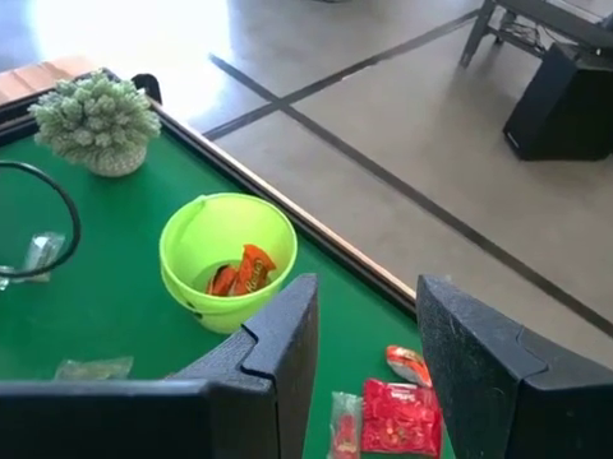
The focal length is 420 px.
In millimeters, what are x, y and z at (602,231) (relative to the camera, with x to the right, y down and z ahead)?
(1488, 10, 1973)

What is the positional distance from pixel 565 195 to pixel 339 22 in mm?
1978

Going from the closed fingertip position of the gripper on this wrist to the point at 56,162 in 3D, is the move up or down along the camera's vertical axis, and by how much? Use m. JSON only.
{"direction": "up", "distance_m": 0.121}

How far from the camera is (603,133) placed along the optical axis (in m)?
2.15

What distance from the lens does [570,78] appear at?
1839 millimetres

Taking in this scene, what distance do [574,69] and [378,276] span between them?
1.85m

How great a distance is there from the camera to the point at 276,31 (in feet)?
9.21

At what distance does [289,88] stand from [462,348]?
2.46 m

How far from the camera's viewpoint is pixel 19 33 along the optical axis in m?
2.41

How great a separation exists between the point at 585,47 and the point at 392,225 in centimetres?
131.9

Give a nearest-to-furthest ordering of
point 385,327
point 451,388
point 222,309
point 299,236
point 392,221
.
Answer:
point 451,388
point 222,309
point 385,327
point 299,236
point 392,221

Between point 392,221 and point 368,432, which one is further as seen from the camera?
point 392,221

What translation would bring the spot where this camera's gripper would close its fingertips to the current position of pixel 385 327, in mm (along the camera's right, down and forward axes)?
(87, 113, 442)

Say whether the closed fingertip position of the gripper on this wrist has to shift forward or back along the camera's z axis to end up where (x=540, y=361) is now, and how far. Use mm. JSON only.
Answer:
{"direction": "back", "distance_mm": 48}

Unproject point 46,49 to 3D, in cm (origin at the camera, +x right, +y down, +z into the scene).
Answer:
(-140.6, -98.2, 234.4)

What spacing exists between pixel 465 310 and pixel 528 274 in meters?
1.91

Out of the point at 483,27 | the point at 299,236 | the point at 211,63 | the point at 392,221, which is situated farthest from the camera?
the point at 483,27

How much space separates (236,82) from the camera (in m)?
2.37

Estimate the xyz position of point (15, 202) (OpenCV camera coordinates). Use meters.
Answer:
(-0.406, -0.039, 0.611)

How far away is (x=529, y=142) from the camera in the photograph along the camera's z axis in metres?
2.15

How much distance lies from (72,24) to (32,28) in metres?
0.20

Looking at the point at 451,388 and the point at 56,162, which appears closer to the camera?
the point at 451,388

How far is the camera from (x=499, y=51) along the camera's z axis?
3054 millimetres

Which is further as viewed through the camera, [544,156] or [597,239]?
[544,156]

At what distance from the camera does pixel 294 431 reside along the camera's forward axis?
7.5 centimetres

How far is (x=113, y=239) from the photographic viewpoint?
0.59m

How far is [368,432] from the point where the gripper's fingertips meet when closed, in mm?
410
